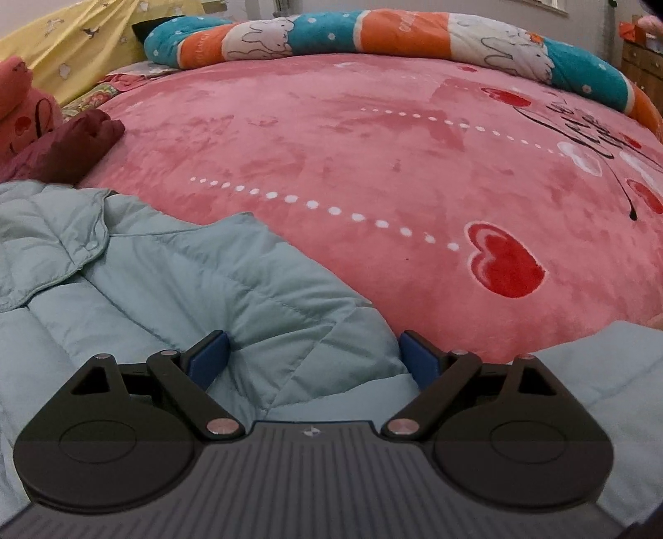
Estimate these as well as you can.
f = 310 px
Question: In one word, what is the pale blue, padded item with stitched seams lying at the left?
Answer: Jacket

Question: Let me know the depth of the pale blue quilted jacket located at (174, 282). Use centimeters.
Answer: 14.0

Question: Distance from the spot at pixel (264, 523) to the pale blue quilted jacket located at (174, 282)? Use centimeters.
Answer: 12.8

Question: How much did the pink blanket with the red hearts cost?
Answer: The photo can't show what the blanket cost, so I can't tell.

Question: What distance separates the spot at pixel (245, 228) from the camera? Use centimeters.
Answer: 14.9

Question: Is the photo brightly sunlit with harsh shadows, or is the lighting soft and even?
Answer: The lighting is soft and fairly even, without harsh shadows.

